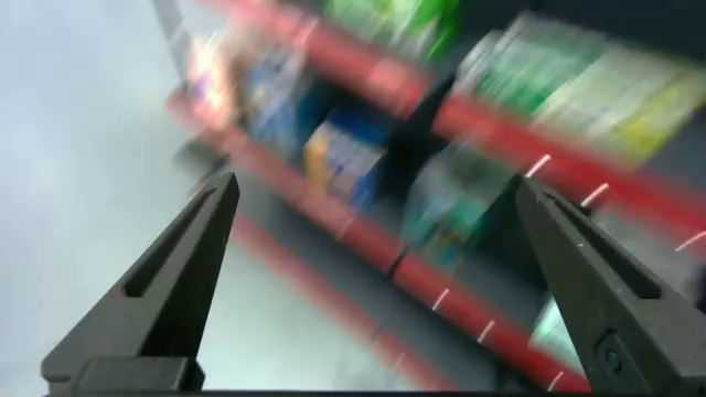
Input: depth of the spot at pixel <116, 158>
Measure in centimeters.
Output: 161.0 centimeters.
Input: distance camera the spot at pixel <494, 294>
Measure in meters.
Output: 0.727 meters.
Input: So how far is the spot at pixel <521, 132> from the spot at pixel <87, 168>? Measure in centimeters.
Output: 179.3 centimeters.
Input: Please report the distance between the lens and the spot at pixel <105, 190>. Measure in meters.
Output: 1.642 meters.
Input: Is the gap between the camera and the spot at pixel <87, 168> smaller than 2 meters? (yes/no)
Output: Yes.
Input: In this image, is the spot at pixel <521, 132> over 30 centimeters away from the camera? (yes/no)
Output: Yes.
